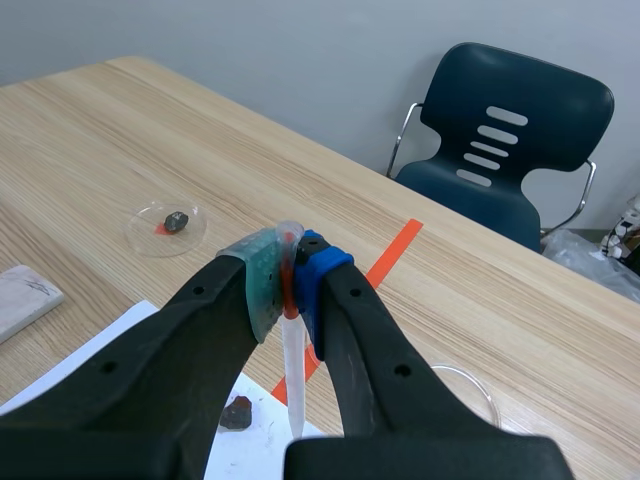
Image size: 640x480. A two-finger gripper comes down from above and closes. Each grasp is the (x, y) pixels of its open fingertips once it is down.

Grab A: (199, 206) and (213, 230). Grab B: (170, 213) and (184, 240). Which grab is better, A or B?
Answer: B

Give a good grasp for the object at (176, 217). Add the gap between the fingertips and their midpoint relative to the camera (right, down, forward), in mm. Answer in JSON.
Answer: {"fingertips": [[150, 231], [202, 219]], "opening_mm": 62, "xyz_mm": [-181, -16, 474]}

